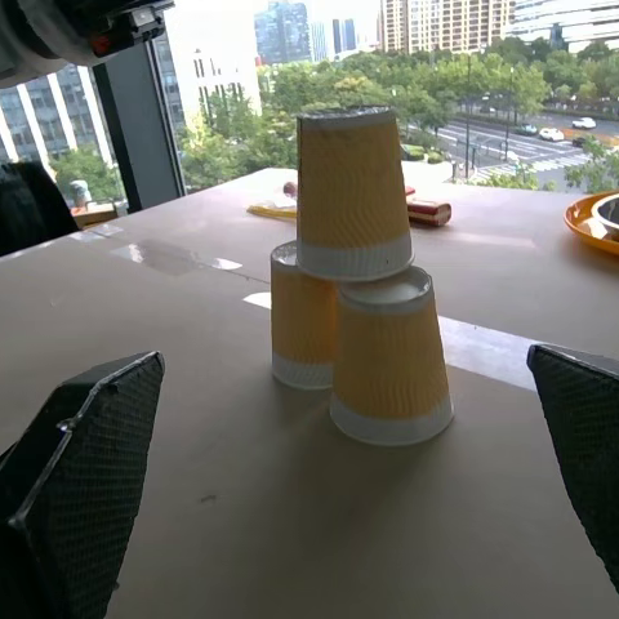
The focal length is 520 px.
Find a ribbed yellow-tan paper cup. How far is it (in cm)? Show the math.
Location: (353, 228)
Opposite edges: (355, 108), (355, 280)
Apparent span = 280 - 108 = 172 px
Physical span ≈ 8.3 cm
Distance = focal length · physical span / apparent span = 520 · 8.3 / 172 = 25.1 cm
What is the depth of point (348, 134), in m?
0.24
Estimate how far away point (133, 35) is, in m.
0.28
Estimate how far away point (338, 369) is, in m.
0.30
